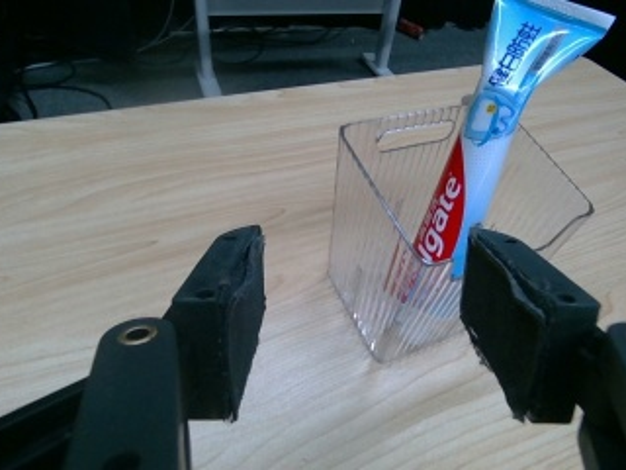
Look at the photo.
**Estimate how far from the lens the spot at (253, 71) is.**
I'd say 169.1 centimeters.

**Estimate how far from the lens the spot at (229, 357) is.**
I'd say 7.5 centimeters.

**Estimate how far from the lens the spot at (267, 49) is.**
I'd say 182.8 centimeters.

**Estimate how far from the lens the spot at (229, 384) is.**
I'd say 7.6 centimeters.

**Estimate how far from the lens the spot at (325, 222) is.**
I'd say 33.3 centimeters.

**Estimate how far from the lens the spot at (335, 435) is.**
I'd say 23.0 centimeters.

